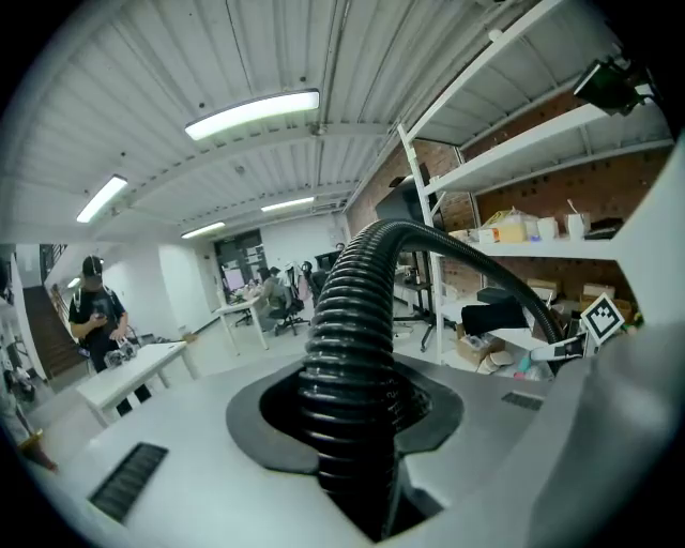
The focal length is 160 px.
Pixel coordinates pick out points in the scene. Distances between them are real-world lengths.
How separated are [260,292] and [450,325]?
278.1 cm

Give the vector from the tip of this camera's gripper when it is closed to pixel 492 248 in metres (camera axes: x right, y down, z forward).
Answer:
(0.715, -0.169, 0.511)

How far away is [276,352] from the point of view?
2.063m

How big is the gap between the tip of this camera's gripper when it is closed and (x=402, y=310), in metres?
2.781

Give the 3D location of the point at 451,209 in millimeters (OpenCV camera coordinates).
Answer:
(1145, -681, 1488)

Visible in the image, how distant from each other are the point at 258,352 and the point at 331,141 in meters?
3.486

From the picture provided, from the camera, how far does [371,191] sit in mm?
3234

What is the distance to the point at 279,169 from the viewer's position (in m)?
2.634

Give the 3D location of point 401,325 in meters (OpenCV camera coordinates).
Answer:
(0.807, 0.746, 2.133)

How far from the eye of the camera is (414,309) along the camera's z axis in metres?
2.485

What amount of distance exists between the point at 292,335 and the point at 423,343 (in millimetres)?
2000

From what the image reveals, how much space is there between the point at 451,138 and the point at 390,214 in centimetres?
109.2

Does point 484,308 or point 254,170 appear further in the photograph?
point 254,170

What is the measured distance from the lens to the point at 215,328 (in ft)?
11.560

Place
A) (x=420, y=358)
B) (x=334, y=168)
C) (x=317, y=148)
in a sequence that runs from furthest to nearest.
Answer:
1. (x=334, y=168)
2. (x=317, y=148)
3. (x=420, y=358)

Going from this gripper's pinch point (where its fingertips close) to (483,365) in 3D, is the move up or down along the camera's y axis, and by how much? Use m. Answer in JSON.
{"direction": "down", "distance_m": 0.563}

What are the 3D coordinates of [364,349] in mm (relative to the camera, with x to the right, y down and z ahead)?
(8, 32, 62)

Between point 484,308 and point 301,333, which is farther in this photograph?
point 301,333

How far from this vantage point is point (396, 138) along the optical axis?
1.805 metres

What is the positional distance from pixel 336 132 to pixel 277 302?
267.1cm

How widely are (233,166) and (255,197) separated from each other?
1.434m

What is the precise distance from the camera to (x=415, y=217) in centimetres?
146.3

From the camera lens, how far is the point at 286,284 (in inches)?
101.30

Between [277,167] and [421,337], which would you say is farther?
[277,167]

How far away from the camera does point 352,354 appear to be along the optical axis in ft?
0.201

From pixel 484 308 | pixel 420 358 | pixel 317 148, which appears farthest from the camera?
pixel 317 148

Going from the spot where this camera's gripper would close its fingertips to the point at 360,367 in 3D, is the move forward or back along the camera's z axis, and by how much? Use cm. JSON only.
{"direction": "back", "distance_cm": 5.1}
